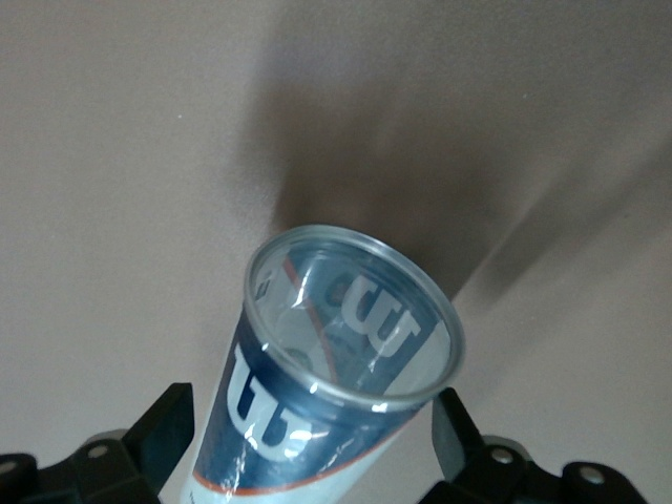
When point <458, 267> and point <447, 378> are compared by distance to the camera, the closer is point <447, 378>.
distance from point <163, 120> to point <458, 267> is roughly 12.6 cm
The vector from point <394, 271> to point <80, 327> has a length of 18.7 cm.
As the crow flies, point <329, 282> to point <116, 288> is 12.1 cm.
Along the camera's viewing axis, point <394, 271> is 15.6 cm out.
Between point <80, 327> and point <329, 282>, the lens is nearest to point <329, 282>.
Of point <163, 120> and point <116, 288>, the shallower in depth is point <163, 120>.
